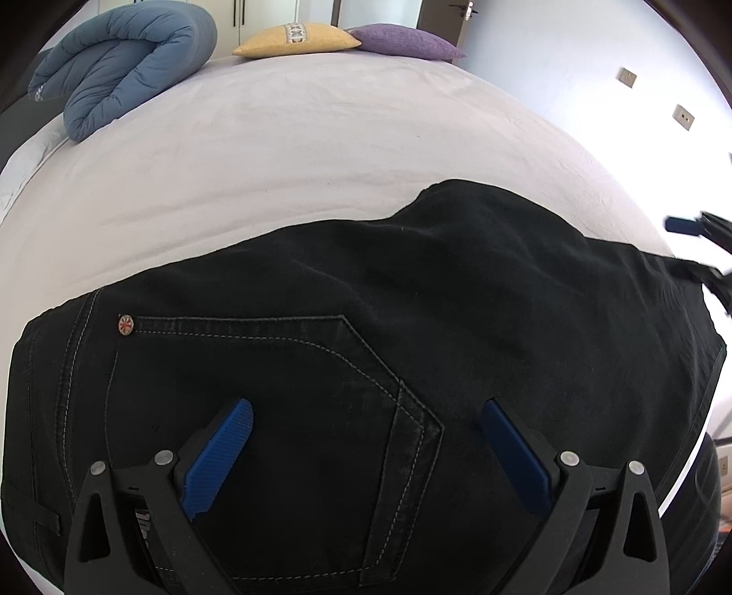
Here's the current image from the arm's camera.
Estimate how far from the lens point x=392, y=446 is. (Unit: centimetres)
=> Estimated at 11.4 cm.
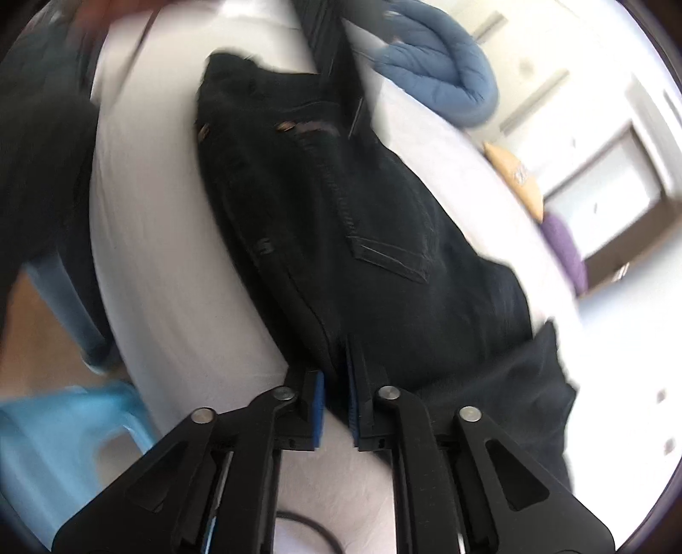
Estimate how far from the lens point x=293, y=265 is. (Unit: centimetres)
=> Estimated at 12.4 cm.
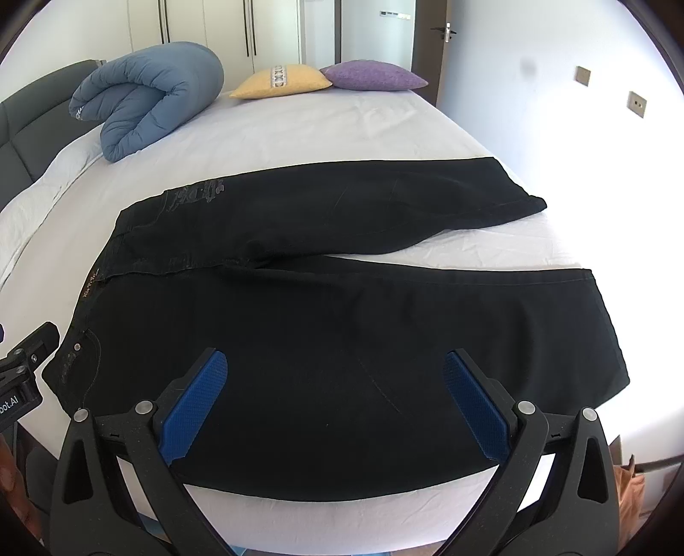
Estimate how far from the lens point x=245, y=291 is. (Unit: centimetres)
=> Estimated at 27.3 cm.
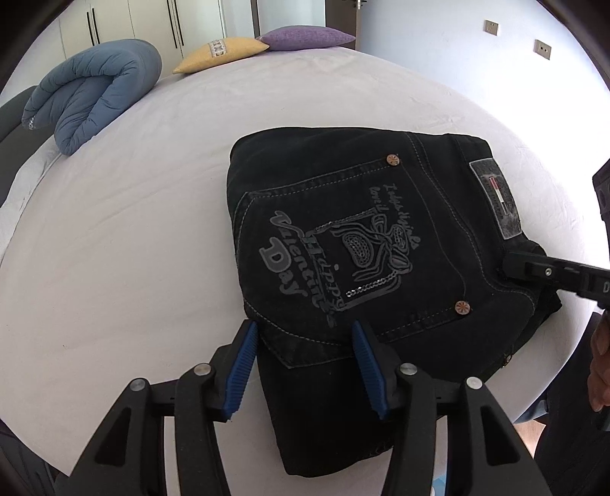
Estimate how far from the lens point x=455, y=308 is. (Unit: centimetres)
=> Estimated at 11.3 cm.
